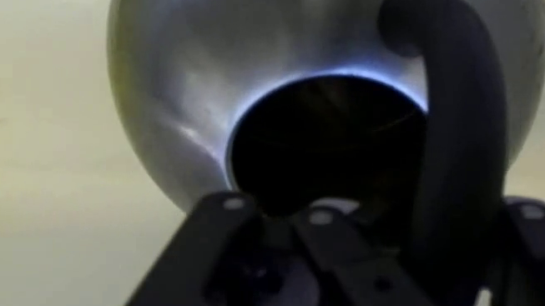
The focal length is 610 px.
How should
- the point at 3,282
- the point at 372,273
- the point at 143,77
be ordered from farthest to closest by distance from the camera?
1. the point at 3,282
2. the point at 143,77
3. the point at 372,273

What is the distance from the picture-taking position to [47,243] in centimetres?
46.4

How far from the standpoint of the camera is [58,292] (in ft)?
1.635

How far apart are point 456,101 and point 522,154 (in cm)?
27.4

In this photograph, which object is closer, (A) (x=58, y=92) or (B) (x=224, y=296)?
(B) (x=224, y=296)

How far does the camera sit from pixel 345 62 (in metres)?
0.154

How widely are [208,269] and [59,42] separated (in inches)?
11.02

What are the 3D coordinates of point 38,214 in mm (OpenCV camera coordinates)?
(-163, 43, 448)

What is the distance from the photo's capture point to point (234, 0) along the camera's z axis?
16.2 centimetres

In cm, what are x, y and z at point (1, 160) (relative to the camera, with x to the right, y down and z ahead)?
(-17.6, 0.4, 41.8)

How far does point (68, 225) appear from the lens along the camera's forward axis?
45.2 cm

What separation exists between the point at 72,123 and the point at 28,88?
3.2 centimetres

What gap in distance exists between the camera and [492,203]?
0.384ft

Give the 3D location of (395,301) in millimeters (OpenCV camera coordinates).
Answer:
(19, 22, 92)

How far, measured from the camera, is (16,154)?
0.414 metres

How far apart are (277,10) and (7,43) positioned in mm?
252

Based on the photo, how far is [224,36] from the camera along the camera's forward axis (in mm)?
163

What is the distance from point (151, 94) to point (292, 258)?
8.3 cm

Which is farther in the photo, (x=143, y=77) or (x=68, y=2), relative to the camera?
(x=68, y=2)

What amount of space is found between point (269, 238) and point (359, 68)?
5.6 cm

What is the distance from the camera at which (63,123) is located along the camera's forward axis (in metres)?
0.393

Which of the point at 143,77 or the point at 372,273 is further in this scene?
the point at 143,77

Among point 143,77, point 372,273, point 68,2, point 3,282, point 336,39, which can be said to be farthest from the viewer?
point 3,282
